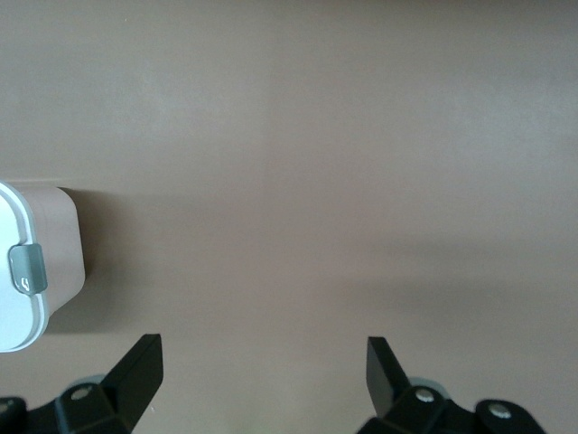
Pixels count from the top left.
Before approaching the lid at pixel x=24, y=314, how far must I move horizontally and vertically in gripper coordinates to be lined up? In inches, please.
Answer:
You'd move 13.1 inches left and 3.8 inches down.
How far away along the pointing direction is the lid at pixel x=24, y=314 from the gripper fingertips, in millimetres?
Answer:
Roughly 279 millimetres.
